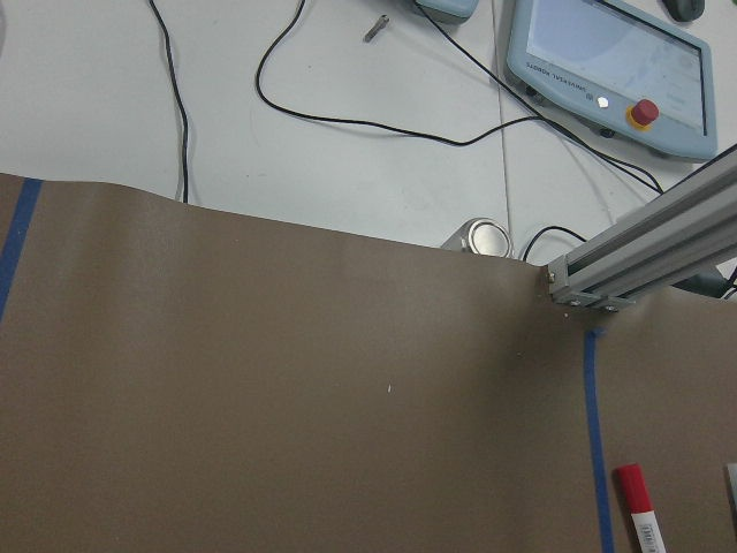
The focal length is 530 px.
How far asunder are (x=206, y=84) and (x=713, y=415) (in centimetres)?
54.1

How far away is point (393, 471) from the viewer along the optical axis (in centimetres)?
33.9

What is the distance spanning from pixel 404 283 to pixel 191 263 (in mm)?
148

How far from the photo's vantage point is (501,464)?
1.192 ft

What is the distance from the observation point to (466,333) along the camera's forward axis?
39.0 cm

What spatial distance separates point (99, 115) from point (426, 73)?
351 millimetres

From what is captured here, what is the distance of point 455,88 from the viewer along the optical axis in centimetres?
62.5

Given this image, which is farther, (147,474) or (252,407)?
(252,407)

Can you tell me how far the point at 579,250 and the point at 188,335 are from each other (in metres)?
0.28

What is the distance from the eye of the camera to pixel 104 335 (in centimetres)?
31.4

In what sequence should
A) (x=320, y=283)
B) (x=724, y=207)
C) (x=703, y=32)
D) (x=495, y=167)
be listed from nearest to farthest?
(x=724, y=207)
(x=320, y=283)
(x=495, y=167)
(x=703, y=32)

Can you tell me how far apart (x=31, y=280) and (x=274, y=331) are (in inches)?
5.70

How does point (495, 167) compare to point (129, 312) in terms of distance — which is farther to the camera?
point (495, 167)

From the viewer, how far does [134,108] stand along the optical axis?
491mm

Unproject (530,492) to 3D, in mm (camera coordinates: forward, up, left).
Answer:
(363, -145, -110)

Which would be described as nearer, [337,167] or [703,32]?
[337,167]

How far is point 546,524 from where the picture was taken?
358 millimetres

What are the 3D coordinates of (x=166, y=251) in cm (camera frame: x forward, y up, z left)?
(34.3, 1.7, 13.0)

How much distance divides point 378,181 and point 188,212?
0.775 feet

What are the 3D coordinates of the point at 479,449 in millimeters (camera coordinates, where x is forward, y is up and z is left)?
(363, -116, -75)

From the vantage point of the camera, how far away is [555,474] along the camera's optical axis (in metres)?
0.37

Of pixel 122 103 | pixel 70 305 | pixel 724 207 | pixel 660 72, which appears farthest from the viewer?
pixel 660 72

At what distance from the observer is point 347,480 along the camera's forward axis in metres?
0.33
